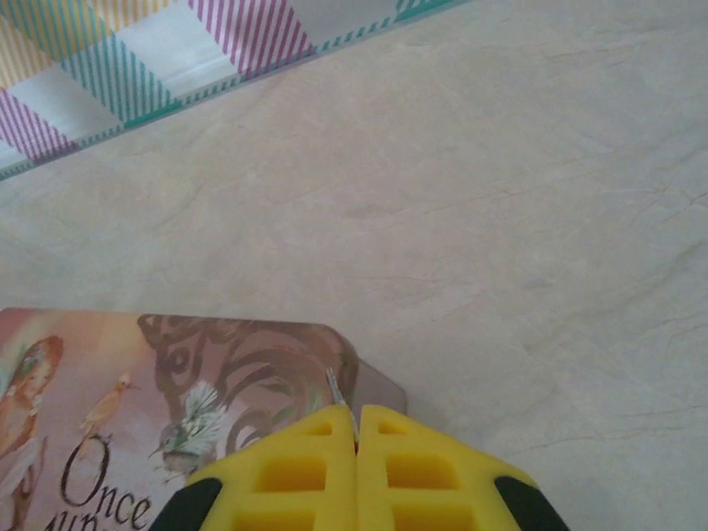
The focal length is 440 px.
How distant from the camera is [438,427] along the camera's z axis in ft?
0.691

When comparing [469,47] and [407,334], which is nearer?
[407,334]

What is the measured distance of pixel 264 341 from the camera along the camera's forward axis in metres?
0.169

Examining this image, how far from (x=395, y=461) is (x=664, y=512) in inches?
6.21

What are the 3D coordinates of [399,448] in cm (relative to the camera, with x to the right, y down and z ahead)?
(0.9, 3.0, 7.3)

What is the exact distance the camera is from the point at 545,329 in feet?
0.691

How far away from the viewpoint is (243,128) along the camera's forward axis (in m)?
0.394

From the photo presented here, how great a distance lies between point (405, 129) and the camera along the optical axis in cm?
31.0

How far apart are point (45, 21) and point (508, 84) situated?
17.08 inches

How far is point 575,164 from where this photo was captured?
9.60 inches

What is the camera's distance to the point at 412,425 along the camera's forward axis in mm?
81

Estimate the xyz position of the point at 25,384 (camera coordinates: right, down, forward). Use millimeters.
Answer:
(-165, 60, 220)

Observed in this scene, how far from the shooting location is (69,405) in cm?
20.0

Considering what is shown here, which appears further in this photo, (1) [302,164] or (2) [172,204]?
(2) [172,204]

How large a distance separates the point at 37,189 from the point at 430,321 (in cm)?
51.9

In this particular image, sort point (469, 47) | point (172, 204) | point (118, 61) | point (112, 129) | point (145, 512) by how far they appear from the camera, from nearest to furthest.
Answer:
point (145, 512) → point (469, 47) → point (172, 204) → point (118, 61) → point (112, 129)

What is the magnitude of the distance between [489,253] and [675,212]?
89mm

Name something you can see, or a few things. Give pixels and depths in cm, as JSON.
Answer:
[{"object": "beige marbled table", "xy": [497, 222], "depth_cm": 24.8}, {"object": "thin silvery metal key", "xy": [333, 387], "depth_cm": 14.9}]
